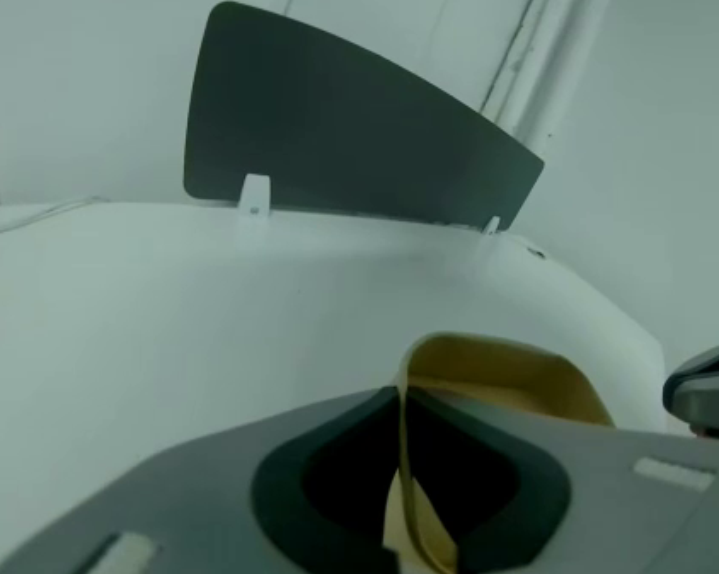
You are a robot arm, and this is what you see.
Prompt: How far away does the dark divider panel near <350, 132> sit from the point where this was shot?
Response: About 12.9 inches.

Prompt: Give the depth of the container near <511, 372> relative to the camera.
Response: About 6.2 inches.

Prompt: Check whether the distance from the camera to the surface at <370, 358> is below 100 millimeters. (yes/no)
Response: No.

